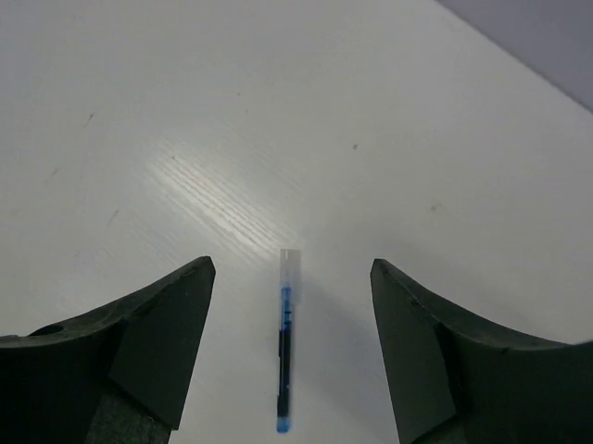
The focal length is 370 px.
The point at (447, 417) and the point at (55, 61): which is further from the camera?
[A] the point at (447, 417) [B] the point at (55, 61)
[B] the point at (55, 61)
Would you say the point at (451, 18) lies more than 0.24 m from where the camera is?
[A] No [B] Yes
[B] Yes
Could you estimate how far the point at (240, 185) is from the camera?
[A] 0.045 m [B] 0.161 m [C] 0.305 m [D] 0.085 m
[C] 0.305 m
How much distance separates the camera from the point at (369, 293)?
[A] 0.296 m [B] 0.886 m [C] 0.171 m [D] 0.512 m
[A] 0.296 m
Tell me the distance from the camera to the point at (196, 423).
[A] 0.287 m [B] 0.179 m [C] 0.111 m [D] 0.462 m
[A] 0.287 m
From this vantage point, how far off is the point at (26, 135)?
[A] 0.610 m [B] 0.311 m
[B] 0.311 m
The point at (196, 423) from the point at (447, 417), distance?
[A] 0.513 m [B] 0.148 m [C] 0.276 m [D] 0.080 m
[C] 0.276 m
